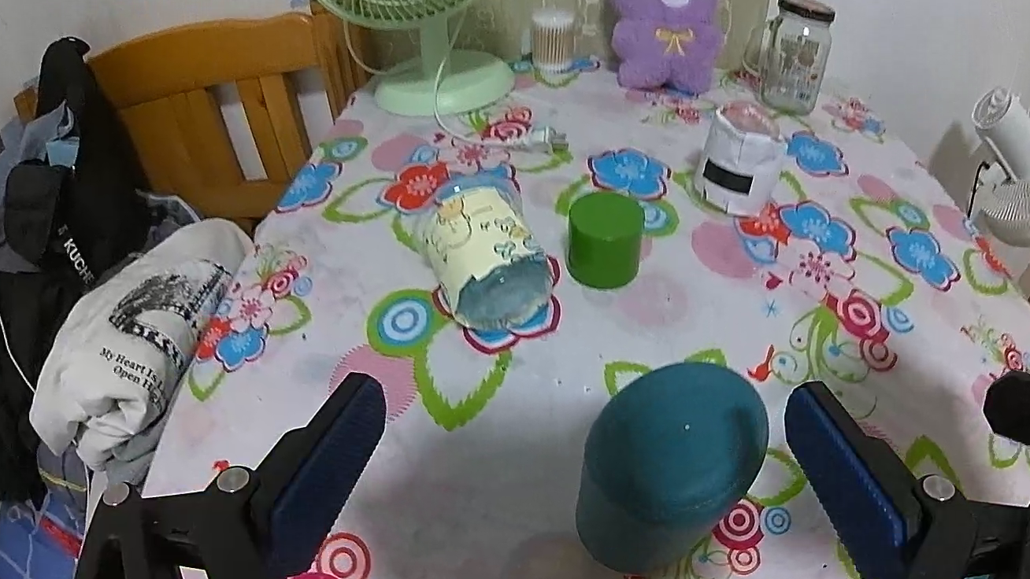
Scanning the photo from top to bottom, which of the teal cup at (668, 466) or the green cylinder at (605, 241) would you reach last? the teal cup
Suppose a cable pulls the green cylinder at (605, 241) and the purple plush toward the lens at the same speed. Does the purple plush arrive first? no
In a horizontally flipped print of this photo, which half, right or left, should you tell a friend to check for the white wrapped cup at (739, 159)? left
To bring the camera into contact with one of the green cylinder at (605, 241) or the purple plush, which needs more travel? the purple plush
